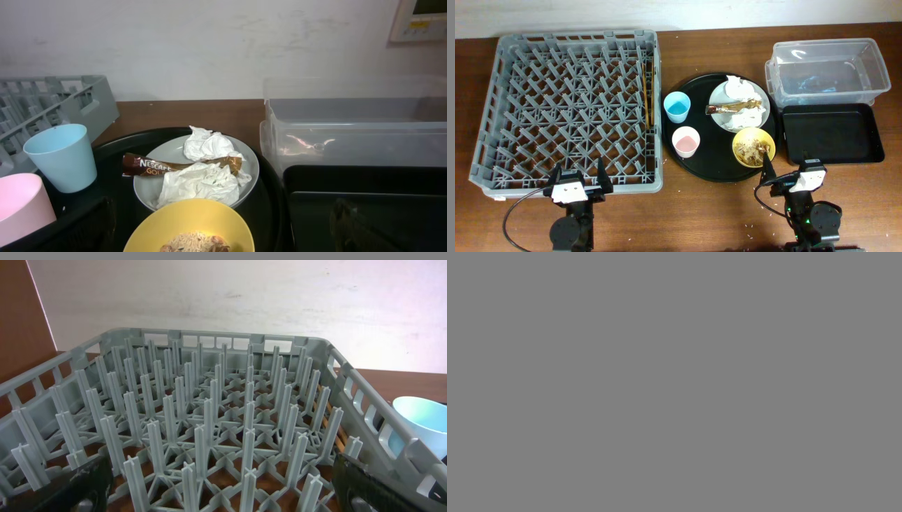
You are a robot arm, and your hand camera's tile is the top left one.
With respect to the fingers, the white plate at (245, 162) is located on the right.
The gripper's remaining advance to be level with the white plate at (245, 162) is 0.242 metres.
